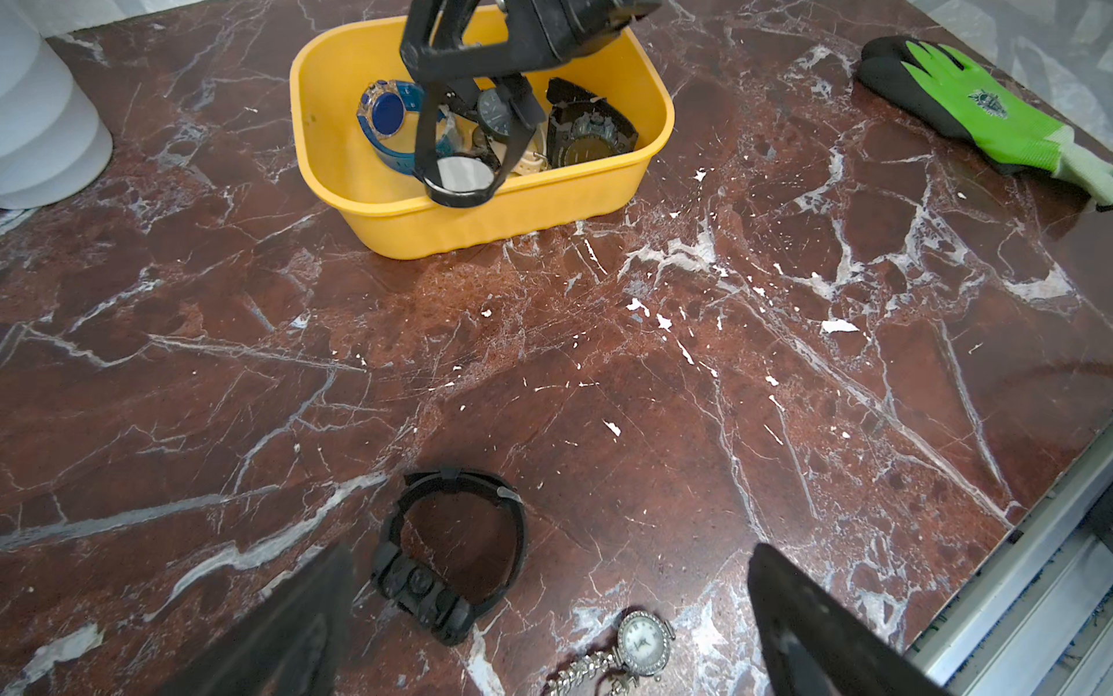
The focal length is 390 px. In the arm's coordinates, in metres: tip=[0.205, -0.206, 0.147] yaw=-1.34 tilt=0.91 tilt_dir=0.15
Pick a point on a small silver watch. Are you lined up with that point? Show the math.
Small silver watch: pixel (644, 642)
Going straight down, the gripper lands at: (531, 552)
Offset right in the picture ≈ 0.059 m
Offset up in the picture ≈ -0.039 m
Picture right, in the arm's axes = (cos(yaw), sin(yaw)) = (cos(-1.34), sin(-1.34)) = (0.229, -0.973)
Picture up, in the arm's axes = (-sin(yaw), cos(yaw)) = (0.973, 0.229)
Move = offset right × picture right + offset up × picture up = 0.059 × (0.229, -0.973) + (-0.039) × (0.973, 0.229) = (-0.024, -0.066) m
Goal = tip + move = (0.205, -0.206) + (-0.024, -0.066) = (0.181, -0.272) m
Distance to move = √((-0.024)² + (-0.066)²) = 0.070 m
Lined up (within 0.02 m)? 0.070 ≥ 0.02, so no
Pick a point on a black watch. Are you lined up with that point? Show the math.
Black watch: pixel (450, 555)
Going straight down, the gripper lands at: (531, 552)
Offset right in the picture ≈ -0.045 m
Offset up in the picture ≈ -0.001 m
Picture right, in the arm's axes = (cos(yaw), sin(yaw)) = (cos(-1.34), sin(-1.34)) = (0.229, -0.973)
Picture up, in the arm's axes = (-sin(yaw), cos(yaw)) = (0.973, 0.229)
Move = offset right × picture right + offset up × picture up = -0.045 × (0.229, -0.973) + (-0.001) × (0.973, 0.229) = (-0.011, 0.044) m
Goal = tip + move = (0.205, -0.206) + (-0.011, 0.044) = (0.194, -0.162) m
Distance to move = √((-0.011)² + 0.044²) = 0.045 m
Lined up (within 0.02 m)? 0.045 ≥ 0.02, so no
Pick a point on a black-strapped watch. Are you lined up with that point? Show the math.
Black-strapped watch: pixel (462, 175)
Going straight down, the gripper lands at: (531, 552)
Offset right in the picture ≈ -0.046 m
Offset up in the picture ≈ 0.180 m
Picture right, in the arm's axes = (cos(yaw), sin(yaw)) = (cos(-1.34), sin(-1.34)) = (0.229, -0.973)
Picture up, in the arm's axes = (-sin(yaw), cos(yaw)) = (0.973, 0.229)
Move = offset right × picture right + offset up × picture up = -0.046 × (0.229, -0.973) + 0.180 × (0.973, 0.229) = (0.165, 0.086) m
Goal = tip + move = (0.205, -0.206) + (0.165, 0.086) = (0.370, -0.120) m
Distance to move = √(0.165² + 0.086²) = 0.186 m
Lined up (within 0.02 m)? 0.186 ≥ 0.02, so no
